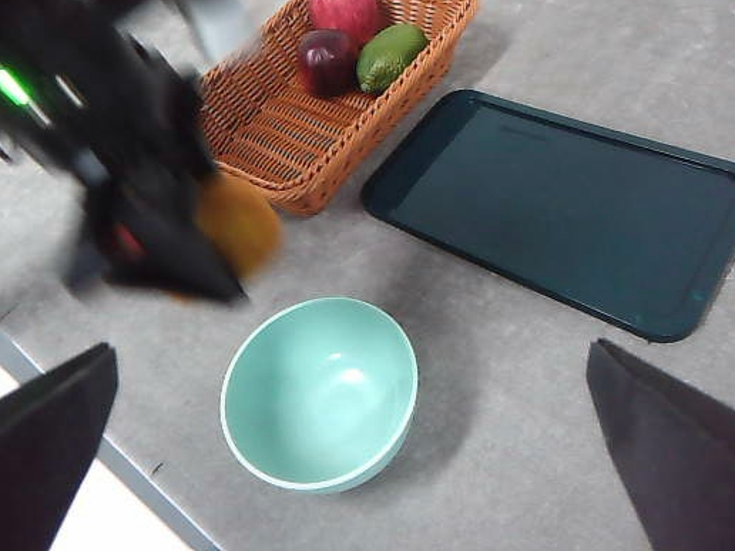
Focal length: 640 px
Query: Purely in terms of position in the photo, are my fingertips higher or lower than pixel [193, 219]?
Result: lower
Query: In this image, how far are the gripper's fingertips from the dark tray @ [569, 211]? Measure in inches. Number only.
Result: 16
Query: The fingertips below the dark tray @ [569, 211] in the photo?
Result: yes
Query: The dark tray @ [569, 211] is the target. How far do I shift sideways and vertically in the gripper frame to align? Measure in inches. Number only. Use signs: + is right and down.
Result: 6, 4
